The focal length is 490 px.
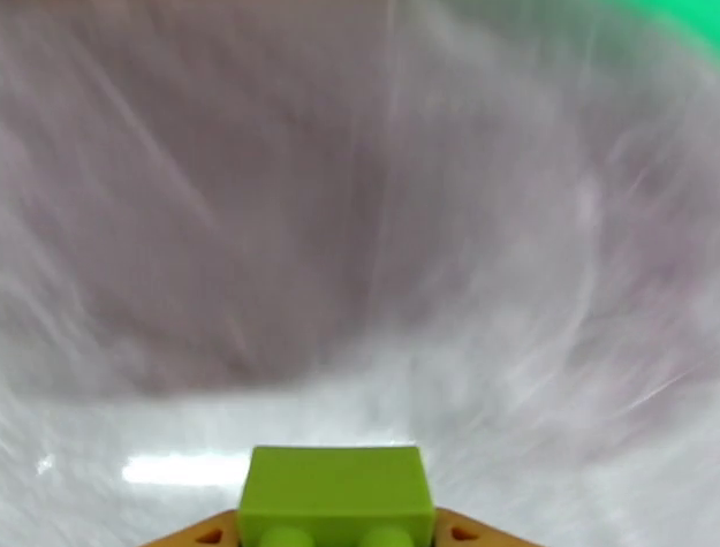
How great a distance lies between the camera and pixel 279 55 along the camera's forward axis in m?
0.10

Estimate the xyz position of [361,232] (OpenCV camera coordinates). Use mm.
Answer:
(0, -10, 116)

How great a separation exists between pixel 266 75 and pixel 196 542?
0.316 ft

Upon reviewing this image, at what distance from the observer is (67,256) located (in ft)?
0.31

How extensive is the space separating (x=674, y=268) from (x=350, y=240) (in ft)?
0.44

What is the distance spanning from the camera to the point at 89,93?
0.09 metres

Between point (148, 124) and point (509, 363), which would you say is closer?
point (148, 124)

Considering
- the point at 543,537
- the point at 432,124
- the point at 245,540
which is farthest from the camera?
the point at 543,537

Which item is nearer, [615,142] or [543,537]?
[615,142]

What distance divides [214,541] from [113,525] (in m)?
0.06

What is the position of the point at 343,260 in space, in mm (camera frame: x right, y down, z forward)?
(-4, -3, 116)

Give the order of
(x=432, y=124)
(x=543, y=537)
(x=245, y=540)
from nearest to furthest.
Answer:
(x=245, y=540) → (x=432, y=124) → (x=543, y=537)

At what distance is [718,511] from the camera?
0.26 m

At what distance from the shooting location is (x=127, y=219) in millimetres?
97

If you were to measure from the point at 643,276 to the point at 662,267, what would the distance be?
0.044 ft

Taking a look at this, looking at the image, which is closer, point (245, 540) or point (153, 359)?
point (245, 540)

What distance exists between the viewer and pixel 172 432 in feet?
0.36

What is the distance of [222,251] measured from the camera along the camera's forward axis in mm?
106

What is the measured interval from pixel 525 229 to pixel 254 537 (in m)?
0.10

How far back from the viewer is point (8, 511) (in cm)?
9.9

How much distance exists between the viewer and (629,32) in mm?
131

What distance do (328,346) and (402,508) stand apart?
5.4 centimetres

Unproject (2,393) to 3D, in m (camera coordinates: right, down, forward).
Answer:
(-0.090, 0.030, 0.094)
